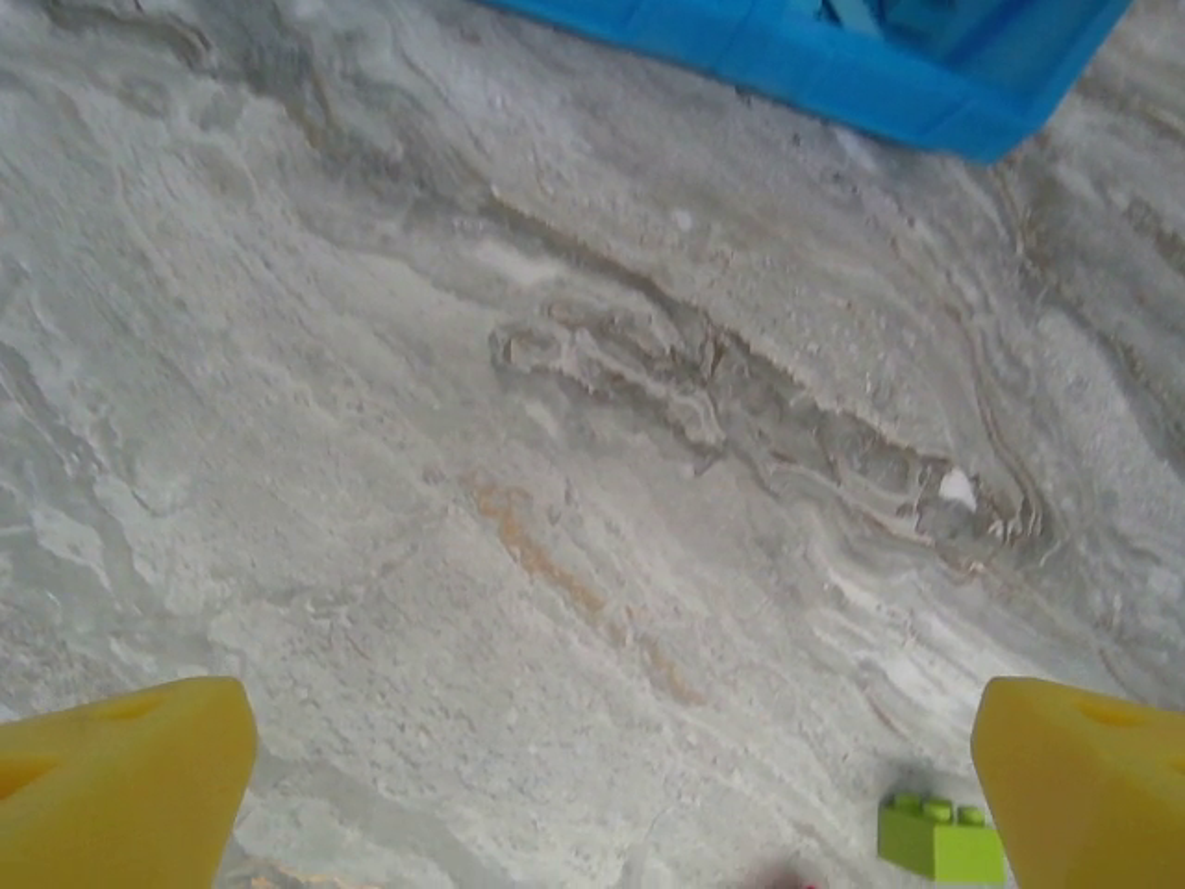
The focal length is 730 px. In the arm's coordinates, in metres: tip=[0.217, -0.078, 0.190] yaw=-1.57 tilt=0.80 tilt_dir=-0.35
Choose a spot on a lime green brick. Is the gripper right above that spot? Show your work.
Lime green brick: pixel (945, 843)
Going straight down, the gripper lands at: (444, 683)
Offset right in the picture ≈ 0.179 m
Offset up in the picture ≈ -0.057 m
Picture right, in the arm's axes = (cos(yaw), sin(yaw)) = (cos(-1.57), sin(-1.57)) = (0.001, -1.000)
Picture up, in the arm's axes = (-sin(yaw), cos(yaw)) = (1.000, 0.001)
Move = offset right × picture right + offset up × picture up = 0.179 × (0.001, -1.000) + (-0.057) × (1.000, 0.001) = (-0.057, -0.179) m
Target = tip + move = (0.217, -0.078) + (-0.057, -0.179) = (0.160, -0.257) m
Distance to move = √((-0.057)² + (-0.179)²) = 0.188 m
Lined up (within 0.02 m)? 0.188 ≥ 0.02, so no
